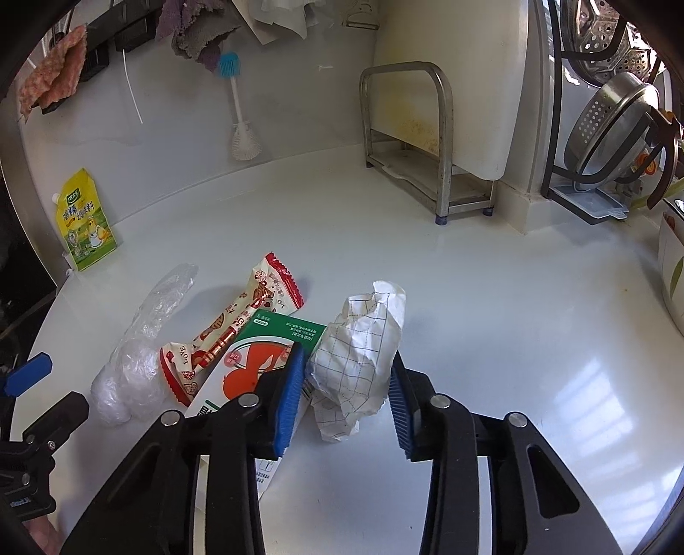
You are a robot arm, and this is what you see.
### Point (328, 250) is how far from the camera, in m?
Around 0.245 metres.

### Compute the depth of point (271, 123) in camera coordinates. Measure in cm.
It's 33.2 centimetres away.

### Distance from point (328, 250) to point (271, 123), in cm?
roughly 25.3 centimetres

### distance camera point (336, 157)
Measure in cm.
Its depth is about 39.3 centimetres.

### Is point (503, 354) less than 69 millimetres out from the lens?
No

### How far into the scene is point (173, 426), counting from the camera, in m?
The depth is 0.060 metres.

